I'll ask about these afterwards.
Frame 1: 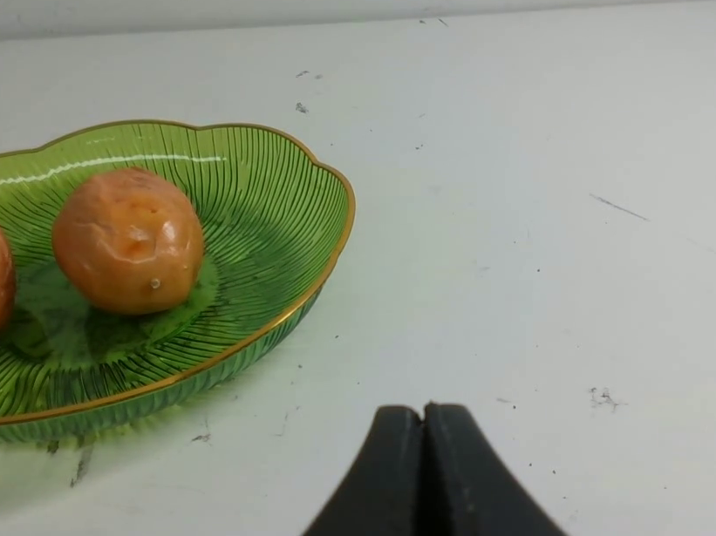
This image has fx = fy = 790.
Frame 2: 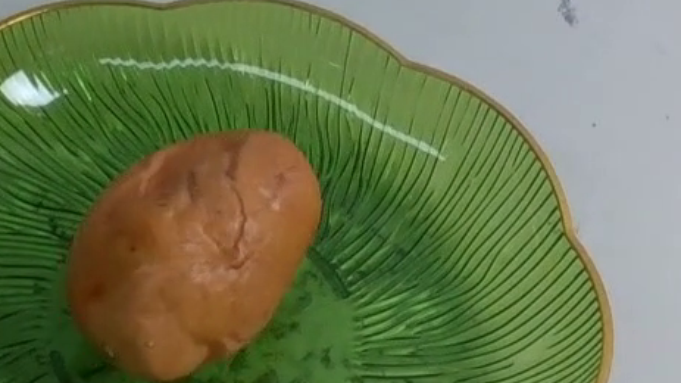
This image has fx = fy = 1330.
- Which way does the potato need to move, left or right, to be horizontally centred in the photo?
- right
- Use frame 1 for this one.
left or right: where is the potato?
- left
